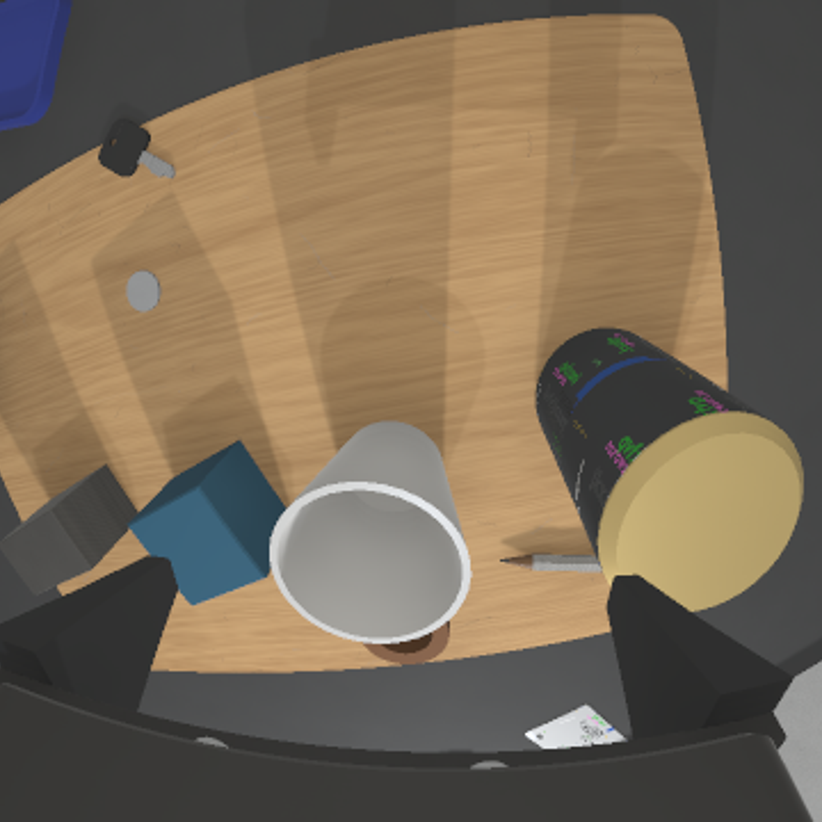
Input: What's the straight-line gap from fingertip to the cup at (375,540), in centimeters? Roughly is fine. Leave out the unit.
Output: 14
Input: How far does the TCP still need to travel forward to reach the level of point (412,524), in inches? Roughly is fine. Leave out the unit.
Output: 5
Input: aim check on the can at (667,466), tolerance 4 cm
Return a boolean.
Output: False
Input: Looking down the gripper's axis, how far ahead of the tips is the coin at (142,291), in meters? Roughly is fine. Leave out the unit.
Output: 0.15
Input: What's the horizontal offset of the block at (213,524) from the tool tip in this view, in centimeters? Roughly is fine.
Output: 9 to the left
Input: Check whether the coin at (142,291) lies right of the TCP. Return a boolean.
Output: False
